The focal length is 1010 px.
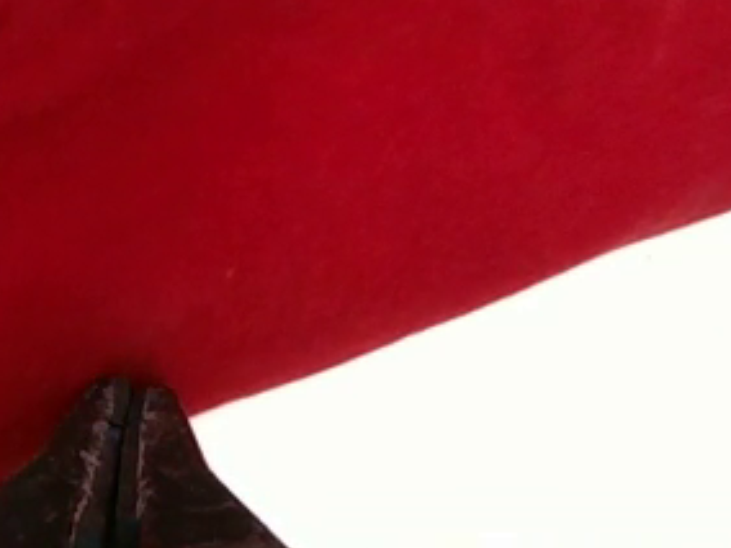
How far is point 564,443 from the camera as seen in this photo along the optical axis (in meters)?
0.200

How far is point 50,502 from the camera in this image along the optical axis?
92 millimetres

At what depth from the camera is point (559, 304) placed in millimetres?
189

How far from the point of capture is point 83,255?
0.139 metres

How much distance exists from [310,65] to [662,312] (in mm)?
89

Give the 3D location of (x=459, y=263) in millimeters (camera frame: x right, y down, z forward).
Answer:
(14, -2, 164)

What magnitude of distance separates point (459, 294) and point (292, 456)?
41 mm

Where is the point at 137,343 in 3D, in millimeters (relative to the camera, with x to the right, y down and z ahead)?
(-33, 10, 145)

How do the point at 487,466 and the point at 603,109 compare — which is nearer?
the point at 603,109

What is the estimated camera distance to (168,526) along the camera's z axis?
8.8 centimetres

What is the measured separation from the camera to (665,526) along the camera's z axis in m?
0.218

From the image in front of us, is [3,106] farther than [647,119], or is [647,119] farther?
[647,119]

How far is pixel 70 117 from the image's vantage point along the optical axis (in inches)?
5.30

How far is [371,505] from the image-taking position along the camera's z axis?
0.188 m

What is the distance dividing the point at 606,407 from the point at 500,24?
0.266 ft

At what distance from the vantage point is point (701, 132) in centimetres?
17.3

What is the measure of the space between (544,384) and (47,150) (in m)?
0.103

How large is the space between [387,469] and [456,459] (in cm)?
1.4

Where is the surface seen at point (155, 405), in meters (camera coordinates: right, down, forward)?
(-0.027, 0.017, 0.127)

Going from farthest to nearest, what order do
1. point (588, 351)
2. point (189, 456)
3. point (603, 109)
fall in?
point (588, 351) → point (603, 109) → point (189, 456)

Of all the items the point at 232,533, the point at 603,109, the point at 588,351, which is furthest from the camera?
the point at 588,351

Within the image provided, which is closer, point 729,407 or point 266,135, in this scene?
point 266,135

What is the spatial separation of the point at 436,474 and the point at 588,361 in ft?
0.114
